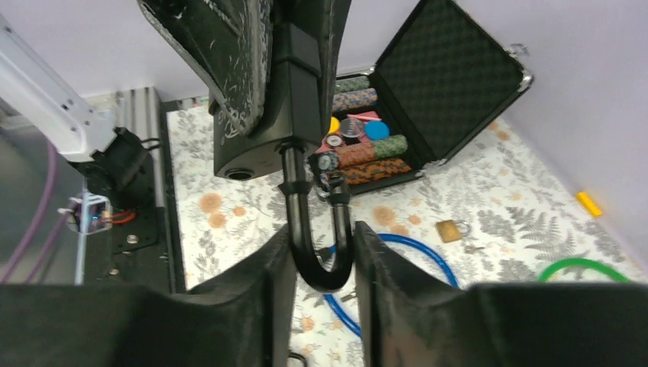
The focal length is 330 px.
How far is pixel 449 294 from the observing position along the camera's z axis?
2.56 inches

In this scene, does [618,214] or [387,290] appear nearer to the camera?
[387,290]

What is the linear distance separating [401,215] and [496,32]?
1.543 ft

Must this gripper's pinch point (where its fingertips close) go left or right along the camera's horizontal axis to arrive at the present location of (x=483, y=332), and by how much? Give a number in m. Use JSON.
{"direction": "right", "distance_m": 0.016}

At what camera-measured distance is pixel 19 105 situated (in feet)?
1.227

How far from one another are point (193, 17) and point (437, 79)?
57.0 cm

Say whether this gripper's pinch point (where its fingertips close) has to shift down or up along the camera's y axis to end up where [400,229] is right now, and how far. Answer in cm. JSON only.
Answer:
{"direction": "down", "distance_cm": 5.4}

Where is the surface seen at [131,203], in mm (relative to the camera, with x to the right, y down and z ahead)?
(-319, 27, 536)

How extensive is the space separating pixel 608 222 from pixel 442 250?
1.048ft

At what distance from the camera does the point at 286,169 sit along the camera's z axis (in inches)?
4.74

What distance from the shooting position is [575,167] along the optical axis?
2.032ft

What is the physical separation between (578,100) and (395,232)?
1.327 ft

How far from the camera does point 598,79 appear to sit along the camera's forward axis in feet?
1.778

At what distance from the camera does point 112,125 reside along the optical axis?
0.458 metres

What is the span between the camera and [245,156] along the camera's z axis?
0.129 meters

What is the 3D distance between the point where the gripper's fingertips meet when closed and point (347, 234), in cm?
2.2

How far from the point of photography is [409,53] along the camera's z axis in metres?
0.683

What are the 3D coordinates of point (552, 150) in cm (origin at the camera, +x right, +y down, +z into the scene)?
(45.2, -7.4, 65.8)

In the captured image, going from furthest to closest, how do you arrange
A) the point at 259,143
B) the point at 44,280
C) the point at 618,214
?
the point at 618,214 → the point at 44,280 → the point at 259,143

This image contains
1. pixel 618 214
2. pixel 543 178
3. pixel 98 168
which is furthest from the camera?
pixel 543 178

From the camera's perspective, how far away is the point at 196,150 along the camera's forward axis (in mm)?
647

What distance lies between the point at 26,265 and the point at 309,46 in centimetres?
60.5

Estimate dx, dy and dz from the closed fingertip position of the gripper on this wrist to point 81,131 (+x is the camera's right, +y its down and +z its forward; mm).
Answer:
(-314, -89, 270)

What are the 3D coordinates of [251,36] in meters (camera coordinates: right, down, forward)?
(-0.026, -0.052, 0.114)

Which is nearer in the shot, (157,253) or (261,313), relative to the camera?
(261,313)

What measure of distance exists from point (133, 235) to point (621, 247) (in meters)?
0.819

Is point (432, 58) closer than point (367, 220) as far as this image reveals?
No
